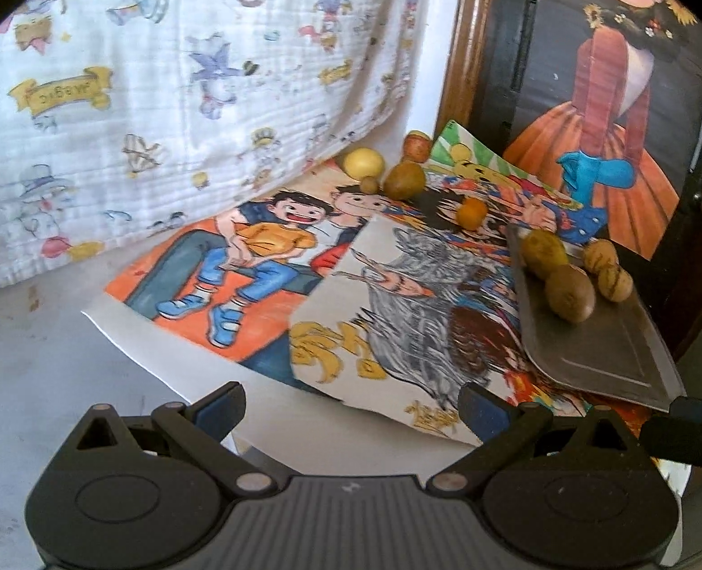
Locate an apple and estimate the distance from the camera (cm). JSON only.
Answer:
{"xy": [415, 145], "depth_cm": 64.0}

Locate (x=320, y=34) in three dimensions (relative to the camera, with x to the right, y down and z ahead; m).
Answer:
(-0.033, -0.274, 0.288)

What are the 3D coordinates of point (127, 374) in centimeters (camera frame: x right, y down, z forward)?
(-14.3, 5.5, 17.3)

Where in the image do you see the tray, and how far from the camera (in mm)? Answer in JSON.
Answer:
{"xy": [595, 346], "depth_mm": 253}

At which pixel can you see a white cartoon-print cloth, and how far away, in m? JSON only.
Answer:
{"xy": [169, 103], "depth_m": 0.191}

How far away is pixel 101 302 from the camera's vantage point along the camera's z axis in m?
0.204

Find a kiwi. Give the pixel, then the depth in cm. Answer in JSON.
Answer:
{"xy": [404, 180], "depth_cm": 43.4}

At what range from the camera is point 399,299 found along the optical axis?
264mm

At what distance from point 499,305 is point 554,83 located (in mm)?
837

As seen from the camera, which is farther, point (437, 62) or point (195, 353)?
point (437, 62)

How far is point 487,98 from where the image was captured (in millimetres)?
797

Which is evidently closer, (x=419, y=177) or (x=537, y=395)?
(x=537, y=395)

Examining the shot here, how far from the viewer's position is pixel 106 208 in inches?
7.34

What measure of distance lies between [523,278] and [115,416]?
0.341m

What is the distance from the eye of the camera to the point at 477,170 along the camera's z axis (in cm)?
67.4

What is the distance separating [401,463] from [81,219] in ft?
0.833

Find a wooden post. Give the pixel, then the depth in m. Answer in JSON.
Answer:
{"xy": [462, 58], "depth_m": 0.597}

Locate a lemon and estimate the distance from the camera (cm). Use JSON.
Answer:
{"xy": [364, 164], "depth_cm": 47.5}

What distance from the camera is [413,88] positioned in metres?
0.686

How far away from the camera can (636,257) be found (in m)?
0.779

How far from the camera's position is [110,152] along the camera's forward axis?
0.168 meters

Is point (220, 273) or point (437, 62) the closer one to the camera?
point (220, 273)

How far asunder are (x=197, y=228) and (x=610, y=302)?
0.479 m
